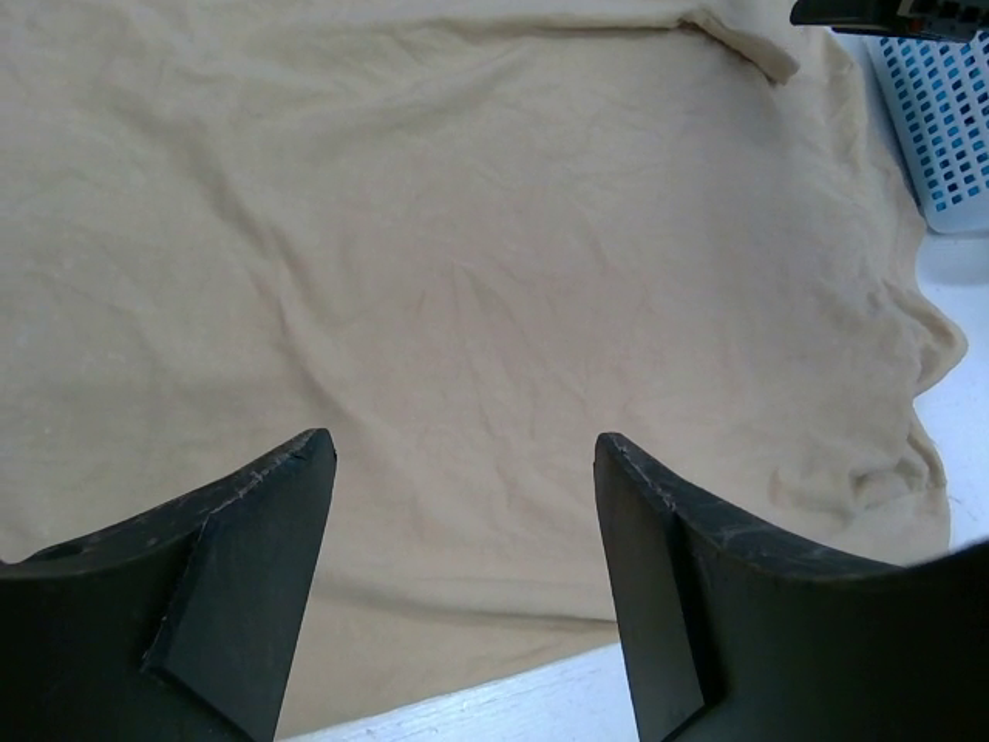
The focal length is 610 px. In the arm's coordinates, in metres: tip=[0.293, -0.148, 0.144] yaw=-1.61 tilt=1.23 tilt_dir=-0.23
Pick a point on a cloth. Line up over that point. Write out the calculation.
Cloth: at (475, 235)
Where the gripper would land: (334, 494)
Offset right in the picture ≈ 0.063 m
Offset up in the picture ≈ 0.138 m
Picture right, in the arm's axes = (cos(yaw), sin(yaw)) = (cos(-1.61), sin(-1.61)) = (-0.039, -0.999)
Picture up, in the arm's axes = (-sin(yaw), cos(yaw)) = (0.999, -0.039)
Move = offset right * picture right + offset up * picture up = 0.063 * (-0.039, -0.999) + 0.138 * (0.999, -0.039) = (0.135, -0.068) m
Goal = tip + move = (0.293, -0.148) + (0.135, -0.068) = (0.428, -0.216) m
Length of the move = sqrt(0.135^2 + (-0.068)^2) = 0.151 m
Lined up already (within 0.02 m)? 0.151 >= 0.02, so no
